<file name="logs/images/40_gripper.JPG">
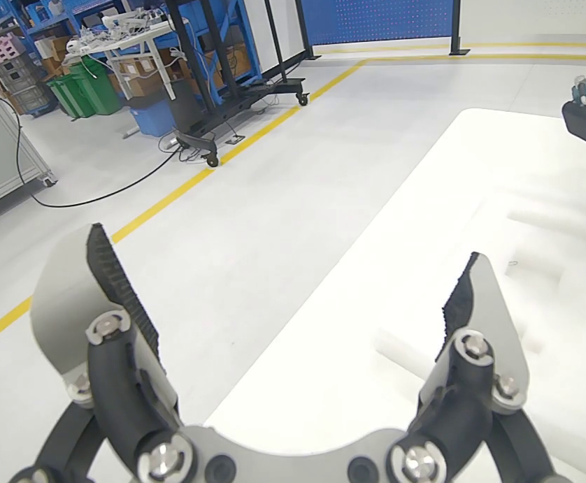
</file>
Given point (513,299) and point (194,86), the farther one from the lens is point (194,86).
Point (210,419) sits 327 millimetres from the camera.
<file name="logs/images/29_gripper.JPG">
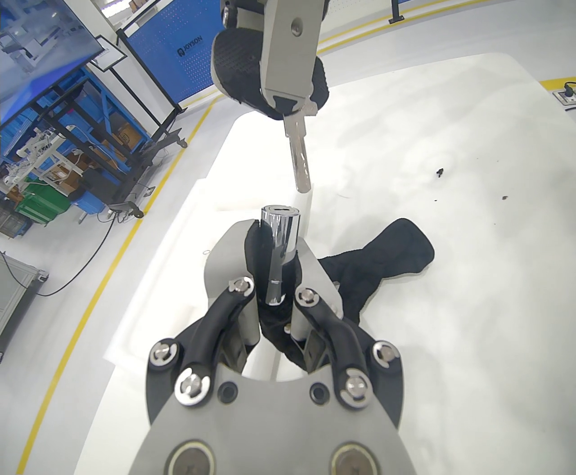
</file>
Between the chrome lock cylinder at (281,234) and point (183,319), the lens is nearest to the chrome lock cylinder at (281,234).
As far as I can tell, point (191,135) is 2482 millimetres from the camera.
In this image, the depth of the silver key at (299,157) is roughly 106 millimetres.
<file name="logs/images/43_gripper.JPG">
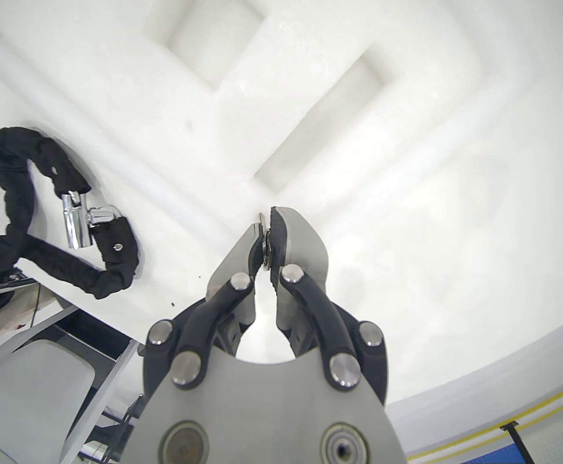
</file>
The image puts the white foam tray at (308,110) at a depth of 145 millimetres.
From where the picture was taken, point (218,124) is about 165 millimetres away.
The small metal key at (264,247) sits 122 millimetres from the camera.
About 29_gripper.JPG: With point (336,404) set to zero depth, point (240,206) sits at 273 millimetres.
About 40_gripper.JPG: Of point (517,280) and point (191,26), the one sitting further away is point (191,26).
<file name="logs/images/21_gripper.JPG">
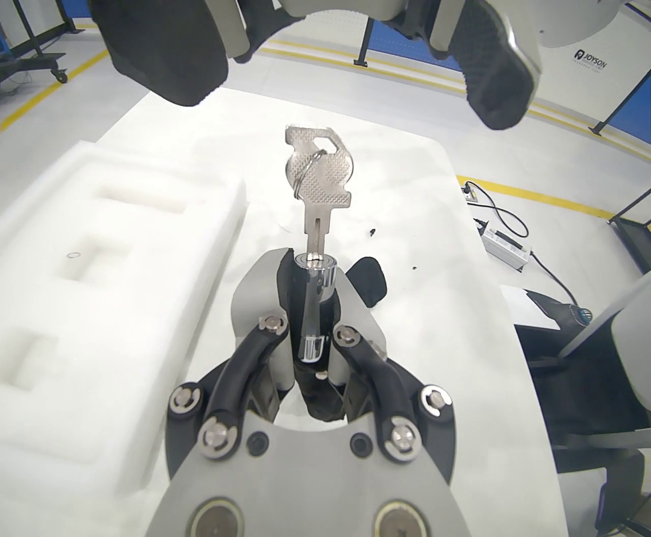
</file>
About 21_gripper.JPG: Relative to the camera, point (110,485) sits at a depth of 126 millimetres.
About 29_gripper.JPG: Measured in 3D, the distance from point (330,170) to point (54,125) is 2355 millimetres.
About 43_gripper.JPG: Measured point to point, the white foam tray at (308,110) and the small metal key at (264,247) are 101 millimetres apart.
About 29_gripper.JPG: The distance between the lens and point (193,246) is 317 millimetres.
